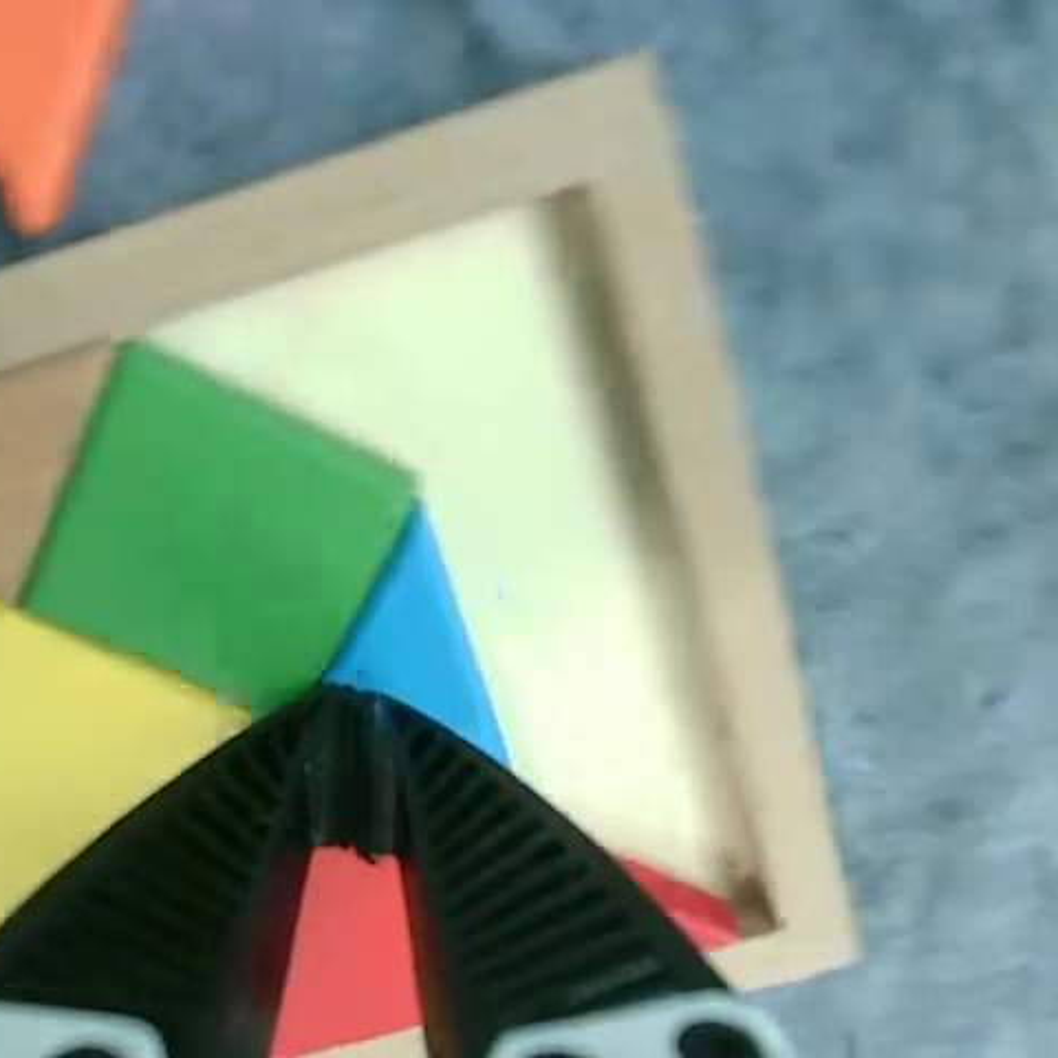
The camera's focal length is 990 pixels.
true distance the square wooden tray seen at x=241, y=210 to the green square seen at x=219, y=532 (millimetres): 34
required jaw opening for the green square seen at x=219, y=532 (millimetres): 35
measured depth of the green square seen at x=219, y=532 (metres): 0.11
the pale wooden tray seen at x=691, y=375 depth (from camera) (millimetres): 106
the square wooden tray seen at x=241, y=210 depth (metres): 0.10
